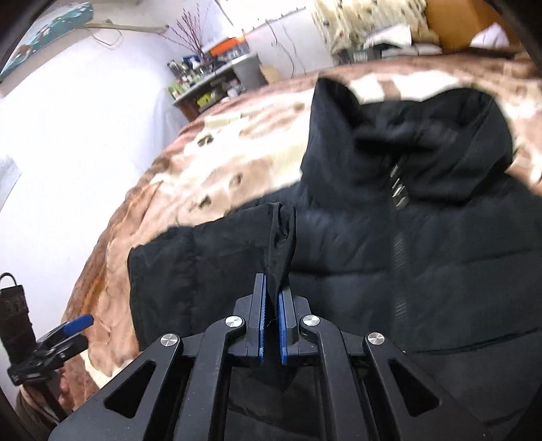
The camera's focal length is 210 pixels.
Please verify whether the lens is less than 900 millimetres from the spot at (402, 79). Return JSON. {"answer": true}
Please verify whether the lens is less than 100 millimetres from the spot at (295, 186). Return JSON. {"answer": false}
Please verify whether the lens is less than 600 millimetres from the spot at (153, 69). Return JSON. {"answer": false}
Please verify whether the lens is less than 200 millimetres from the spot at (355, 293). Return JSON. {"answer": true}
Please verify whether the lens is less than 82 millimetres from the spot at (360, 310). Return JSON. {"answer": false}
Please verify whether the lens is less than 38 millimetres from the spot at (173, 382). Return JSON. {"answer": false}
